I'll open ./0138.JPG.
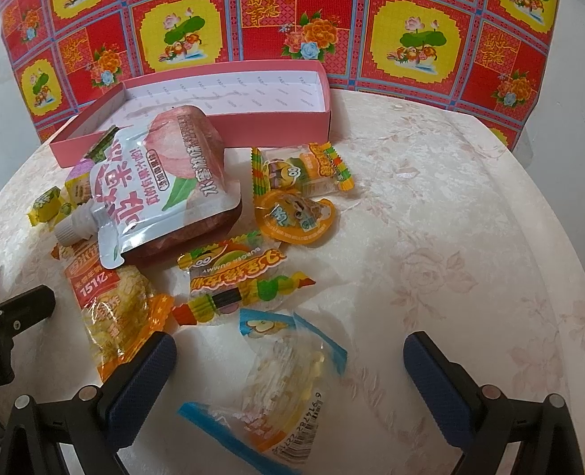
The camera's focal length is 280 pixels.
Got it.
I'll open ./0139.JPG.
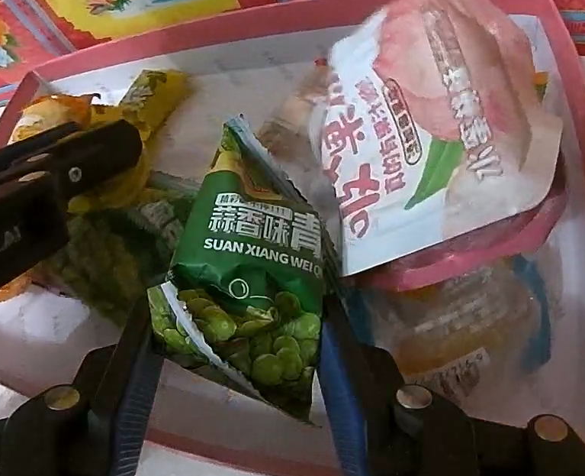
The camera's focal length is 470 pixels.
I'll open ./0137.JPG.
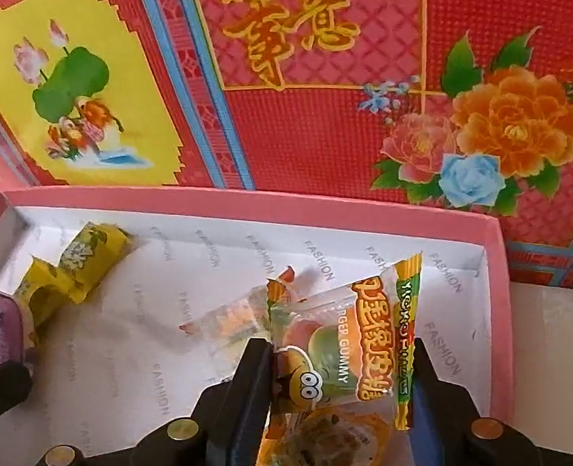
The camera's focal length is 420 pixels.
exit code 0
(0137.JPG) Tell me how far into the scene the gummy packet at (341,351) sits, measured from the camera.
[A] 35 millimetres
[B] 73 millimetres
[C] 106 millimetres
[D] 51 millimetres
C
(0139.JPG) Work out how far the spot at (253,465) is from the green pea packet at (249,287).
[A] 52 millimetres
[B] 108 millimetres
A
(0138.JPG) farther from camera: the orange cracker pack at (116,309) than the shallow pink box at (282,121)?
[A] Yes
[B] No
B
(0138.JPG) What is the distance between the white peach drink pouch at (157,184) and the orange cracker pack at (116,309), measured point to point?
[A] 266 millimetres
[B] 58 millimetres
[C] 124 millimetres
B
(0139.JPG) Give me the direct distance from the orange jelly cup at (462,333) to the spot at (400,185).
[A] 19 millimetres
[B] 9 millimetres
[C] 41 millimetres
C
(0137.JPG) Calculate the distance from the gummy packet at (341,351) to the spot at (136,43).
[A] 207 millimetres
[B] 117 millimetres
B
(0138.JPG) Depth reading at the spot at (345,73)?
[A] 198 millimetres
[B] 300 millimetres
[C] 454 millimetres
B
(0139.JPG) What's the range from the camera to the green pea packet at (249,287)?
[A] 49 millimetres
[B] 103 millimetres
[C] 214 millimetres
B
